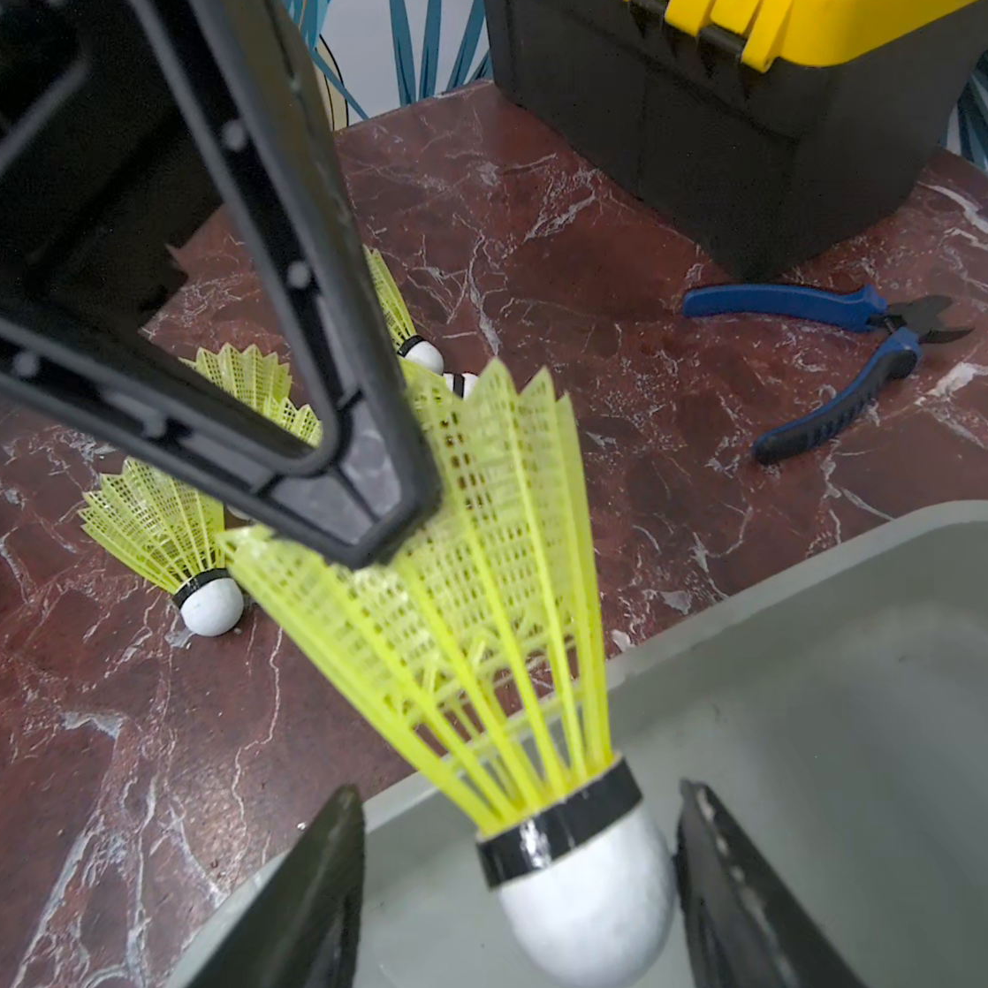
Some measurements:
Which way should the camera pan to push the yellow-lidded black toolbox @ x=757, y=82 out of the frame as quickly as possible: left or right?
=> left
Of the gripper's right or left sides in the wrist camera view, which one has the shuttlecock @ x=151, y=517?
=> left
